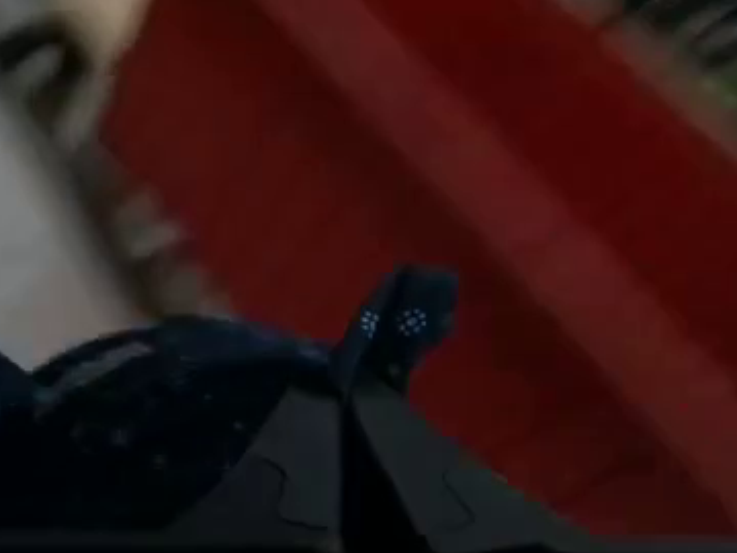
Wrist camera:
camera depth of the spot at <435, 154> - 0.31 metres
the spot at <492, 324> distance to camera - 0.31 metres
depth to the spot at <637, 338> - 0.28 metres
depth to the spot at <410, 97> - 0.32 metres
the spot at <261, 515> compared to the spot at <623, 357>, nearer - The spot at <261, 515>
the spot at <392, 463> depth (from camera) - 0.07 metres
